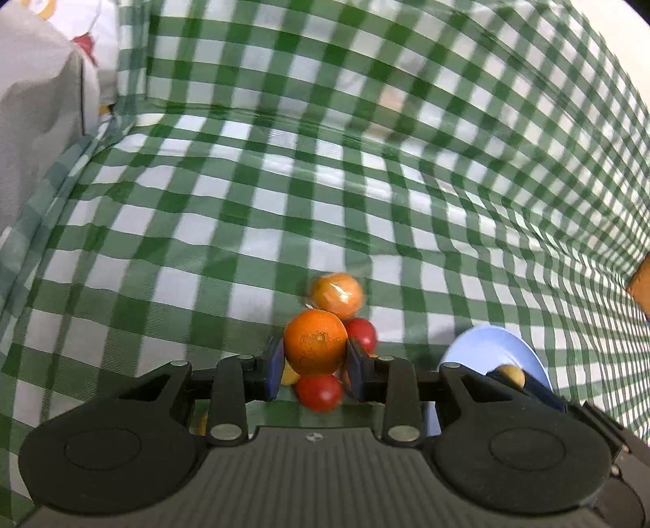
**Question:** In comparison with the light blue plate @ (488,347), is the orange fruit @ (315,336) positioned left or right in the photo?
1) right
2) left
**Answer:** 2) left

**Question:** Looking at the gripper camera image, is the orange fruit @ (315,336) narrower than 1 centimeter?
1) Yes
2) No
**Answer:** 2) No

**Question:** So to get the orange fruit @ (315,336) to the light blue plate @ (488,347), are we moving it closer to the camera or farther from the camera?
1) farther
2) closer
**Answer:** 1) farther

